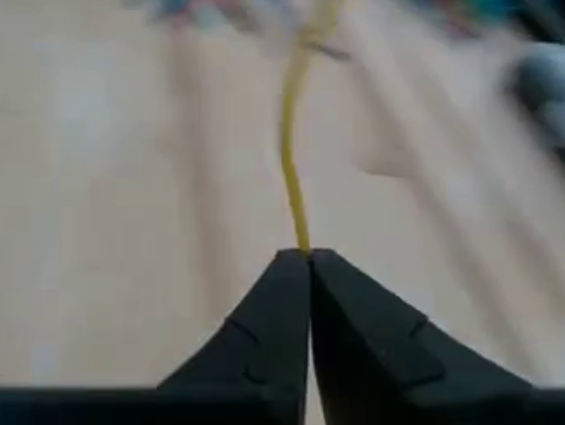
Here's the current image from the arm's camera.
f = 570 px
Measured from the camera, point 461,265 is 0.25 metres away.
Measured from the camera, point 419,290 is 0.23 metres away.
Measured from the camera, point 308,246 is 0.23 metres away.
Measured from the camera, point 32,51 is 0.24 metres away.
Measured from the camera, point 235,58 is 0.30 metres away.
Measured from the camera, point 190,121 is 0.25 metres away.
